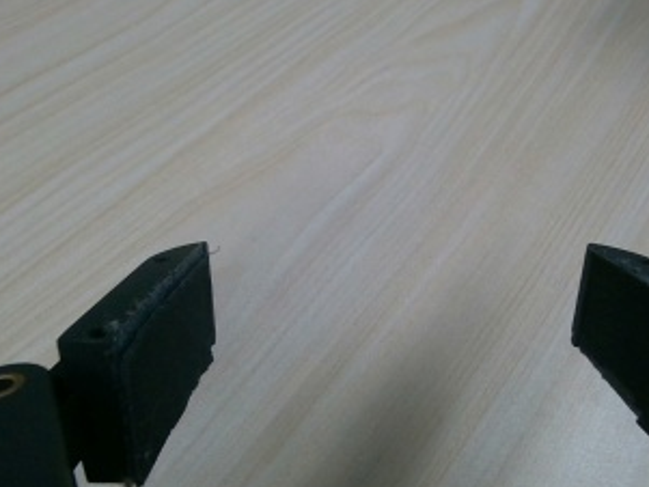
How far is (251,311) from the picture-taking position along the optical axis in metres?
0.15

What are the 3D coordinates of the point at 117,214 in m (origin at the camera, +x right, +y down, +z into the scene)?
(-0.074, -0.010, 0.172)

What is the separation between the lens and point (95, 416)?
68mm

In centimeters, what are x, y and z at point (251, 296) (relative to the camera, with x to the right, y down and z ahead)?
(-2.4, 1.7, 15.5)

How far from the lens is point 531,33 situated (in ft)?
0.72

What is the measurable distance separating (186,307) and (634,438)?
0.13 m

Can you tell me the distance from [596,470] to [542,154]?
0.12 m

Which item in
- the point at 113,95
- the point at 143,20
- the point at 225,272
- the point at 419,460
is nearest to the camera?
the point at 419,460

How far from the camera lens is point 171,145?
0.19 metres

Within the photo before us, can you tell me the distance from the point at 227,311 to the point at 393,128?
0.10 meters

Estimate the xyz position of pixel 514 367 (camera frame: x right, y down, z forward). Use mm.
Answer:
(59, 38, 142)

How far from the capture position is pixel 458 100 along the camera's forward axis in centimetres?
19.7

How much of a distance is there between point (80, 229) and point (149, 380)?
11.6 cm

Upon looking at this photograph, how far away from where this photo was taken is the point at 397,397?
0.14 meters

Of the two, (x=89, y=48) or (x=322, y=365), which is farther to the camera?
(x=89, y=48)

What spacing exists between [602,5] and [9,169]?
282mm

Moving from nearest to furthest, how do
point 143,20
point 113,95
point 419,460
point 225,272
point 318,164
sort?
point 419,460
point 225,272
point 318,164
point 113,95
point 143,20

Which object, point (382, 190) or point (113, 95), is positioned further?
point (113, 95)

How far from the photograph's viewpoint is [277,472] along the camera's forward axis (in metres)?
0.13

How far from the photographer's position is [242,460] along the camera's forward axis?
0.13m

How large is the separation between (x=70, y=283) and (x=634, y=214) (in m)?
0.20

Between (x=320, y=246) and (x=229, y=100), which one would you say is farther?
(x=229, y=100)

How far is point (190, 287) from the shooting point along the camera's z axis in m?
0.09
